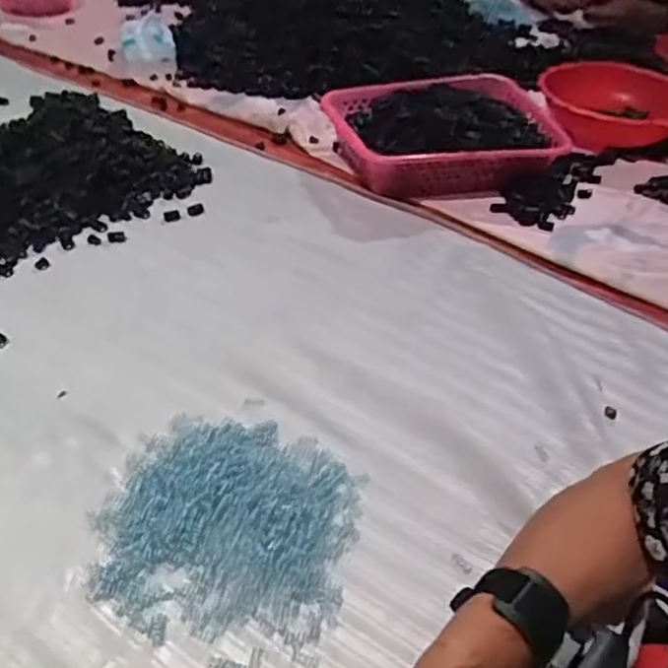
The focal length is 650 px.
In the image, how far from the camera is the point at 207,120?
101.1cm

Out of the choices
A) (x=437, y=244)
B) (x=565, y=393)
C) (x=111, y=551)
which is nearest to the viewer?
(x=111, y=551)

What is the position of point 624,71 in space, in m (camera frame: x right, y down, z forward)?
(0.509, -0.461, 1.131)

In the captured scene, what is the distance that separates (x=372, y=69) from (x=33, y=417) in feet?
2.946

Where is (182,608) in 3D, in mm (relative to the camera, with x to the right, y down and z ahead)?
(-98, 178, 419)

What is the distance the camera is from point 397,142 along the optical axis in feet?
2.942

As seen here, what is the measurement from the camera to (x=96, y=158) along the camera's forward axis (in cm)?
79.6

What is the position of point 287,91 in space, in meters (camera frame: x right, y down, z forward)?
(-0.080, -0.413, 1.096)

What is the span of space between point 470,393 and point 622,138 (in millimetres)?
648

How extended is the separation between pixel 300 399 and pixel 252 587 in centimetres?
17.9

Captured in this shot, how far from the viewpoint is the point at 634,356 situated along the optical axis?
0.660 metres

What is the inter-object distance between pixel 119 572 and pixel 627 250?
0.714m

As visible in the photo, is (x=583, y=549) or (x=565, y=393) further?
(x=565, y=393)

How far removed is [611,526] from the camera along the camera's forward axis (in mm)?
395

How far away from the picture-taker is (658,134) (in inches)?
40.82

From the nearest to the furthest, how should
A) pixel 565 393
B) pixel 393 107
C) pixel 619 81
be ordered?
pixel 565 393, pixel 393 107, pixel 619 81

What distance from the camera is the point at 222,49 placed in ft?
3.599

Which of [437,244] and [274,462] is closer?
[274,462]

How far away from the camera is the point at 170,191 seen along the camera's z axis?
2.677ft

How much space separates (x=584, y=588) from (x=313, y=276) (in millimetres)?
443

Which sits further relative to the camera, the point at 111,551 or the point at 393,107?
the point at 393,107

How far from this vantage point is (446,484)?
20.37 inches

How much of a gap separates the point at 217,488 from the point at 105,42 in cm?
99.5
